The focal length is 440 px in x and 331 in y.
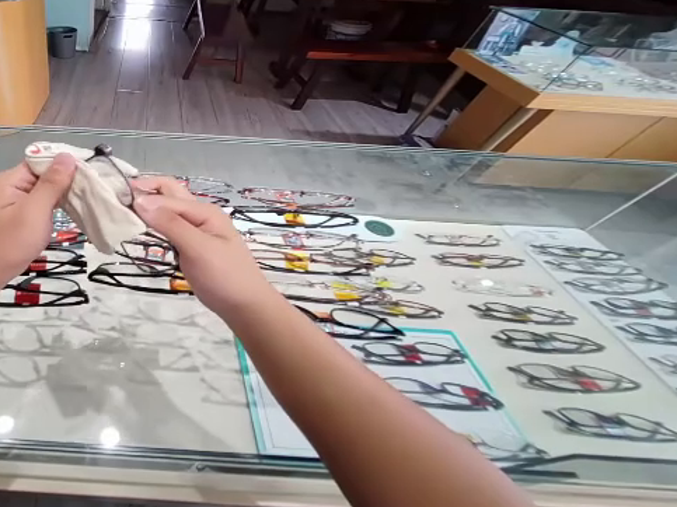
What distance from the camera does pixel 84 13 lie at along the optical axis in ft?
7.80

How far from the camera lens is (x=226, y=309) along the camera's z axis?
314 mm

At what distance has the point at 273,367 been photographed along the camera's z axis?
0.33m

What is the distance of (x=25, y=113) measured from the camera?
1.72 metres

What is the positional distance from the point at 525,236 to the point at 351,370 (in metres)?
0.88

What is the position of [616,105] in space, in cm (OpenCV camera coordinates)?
(97.8, -79.1, 227.6)

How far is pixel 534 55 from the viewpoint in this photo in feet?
7.87

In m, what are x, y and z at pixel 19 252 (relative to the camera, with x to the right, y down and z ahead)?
(-0.191, 0.009, 0.241)

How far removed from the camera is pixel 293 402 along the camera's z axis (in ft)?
1.12

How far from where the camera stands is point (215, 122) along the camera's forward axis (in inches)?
93.63

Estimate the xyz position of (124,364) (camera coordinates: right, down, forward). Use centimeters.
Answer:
(-26.0, 20.6, 57.4)

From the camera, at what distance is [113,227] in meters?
0.27

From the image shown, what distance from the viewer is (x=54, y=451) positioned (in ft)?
1.59
